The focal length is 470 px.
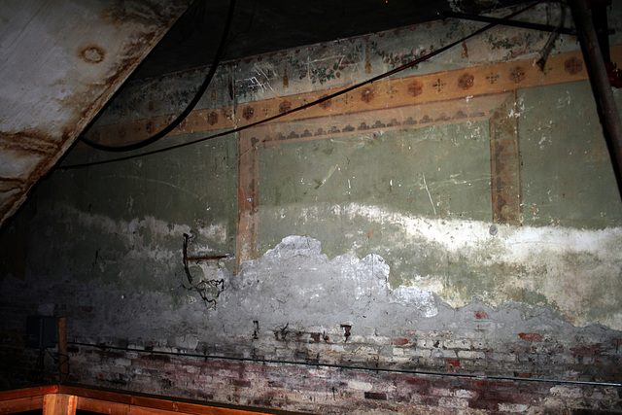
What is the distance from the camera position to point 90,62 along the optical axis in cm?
292

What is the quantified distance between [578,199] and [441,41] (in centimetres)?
152

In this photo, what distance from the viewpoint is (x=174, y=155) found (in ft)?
15.1

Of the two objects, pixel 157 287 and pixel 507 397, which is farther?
pixel 157 287

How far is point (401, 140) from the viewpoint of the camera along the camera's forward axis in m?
3.69

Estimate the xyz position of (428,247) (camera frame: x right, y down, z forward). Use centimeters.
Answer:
(87, 30, 354)

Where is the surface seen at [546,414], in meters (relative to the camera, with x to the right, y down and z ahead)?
(1.53, 1.34, 3.08)

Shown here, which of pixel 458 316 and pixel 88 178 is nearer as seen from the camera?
pixel 458 316

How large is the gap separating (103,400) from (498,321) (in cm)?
253

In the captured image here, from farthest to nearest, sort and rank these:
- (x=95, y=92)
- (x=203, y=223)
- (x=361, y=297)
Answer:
1. (x=203, y=223)
2. (x=361, y=297)
3. (x=95, y=92)

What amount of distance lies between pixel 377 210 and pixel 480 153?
869 mm

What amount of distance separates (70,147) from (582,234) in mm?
3518

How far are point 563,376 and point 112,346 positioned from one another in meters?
3.96

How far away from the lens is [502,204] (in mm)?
3346

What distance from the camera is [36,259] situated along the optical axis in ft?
17.3

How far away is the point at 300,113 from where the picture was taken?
409 cm

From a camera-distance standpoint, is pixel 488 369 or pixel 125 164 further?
pixel 125 164

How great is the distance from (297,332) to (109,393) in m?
1.65

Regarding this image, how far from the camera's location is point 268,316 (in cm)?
403

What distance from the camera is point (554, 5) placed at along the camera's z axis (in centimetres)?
326

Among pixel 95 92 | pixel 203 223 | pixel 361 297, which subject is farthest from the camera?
pixel 203 223

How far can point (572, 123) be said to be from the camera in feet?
10.5

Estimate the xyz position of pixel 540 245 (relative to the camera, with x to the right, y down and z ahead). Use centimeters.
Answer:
(156, 26, 323)
